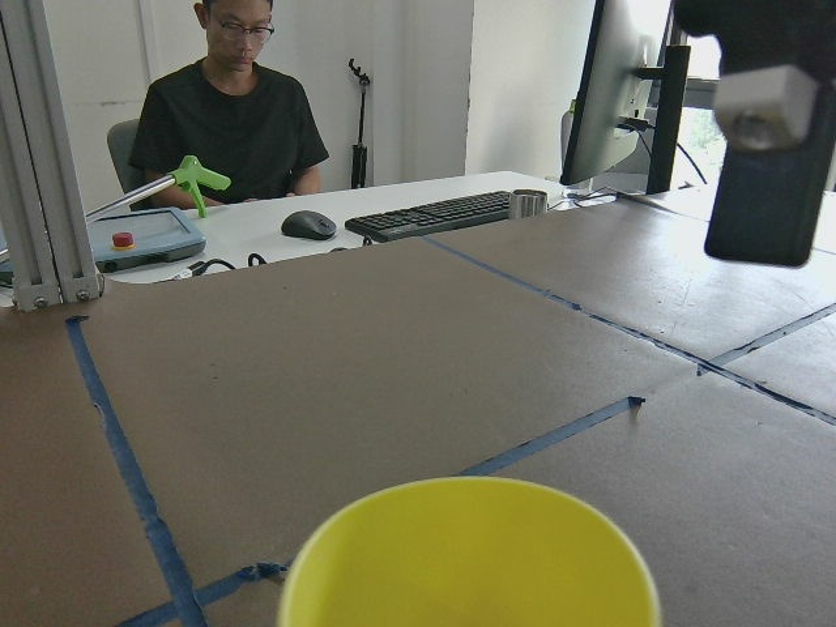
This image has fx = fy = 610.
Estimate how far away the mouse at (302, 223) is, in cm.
111.4
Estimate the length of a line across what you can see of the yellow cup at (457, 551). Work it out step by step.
Physical size ≈ 7.0 cm
Edges: (301, 551), (638, 551)
Apparent size = 638 - 301 = 337 px
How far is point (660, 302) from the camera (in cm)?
58.9
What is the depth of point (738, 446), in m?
0.38
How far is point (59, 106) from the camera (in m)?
0.48
